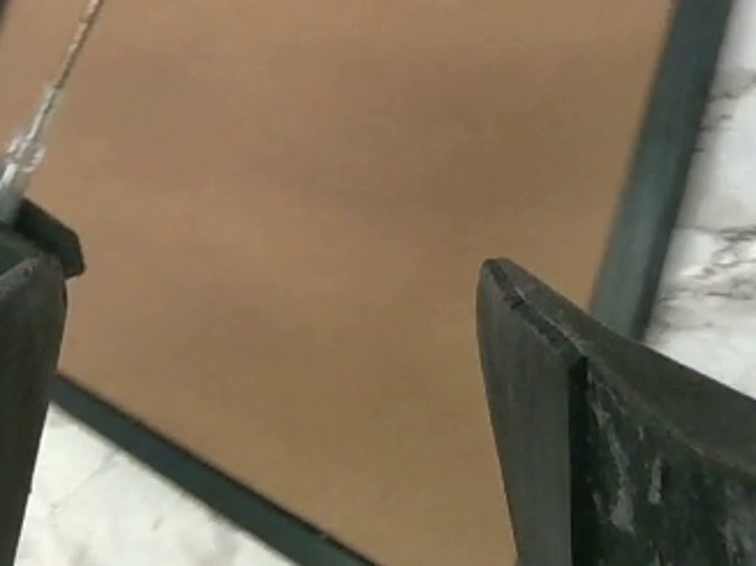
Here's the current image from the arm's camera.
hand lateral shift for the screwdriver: 73 mm left
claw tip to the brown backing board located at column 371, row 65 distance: 235 mm
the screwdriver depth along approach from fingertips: 63 mm
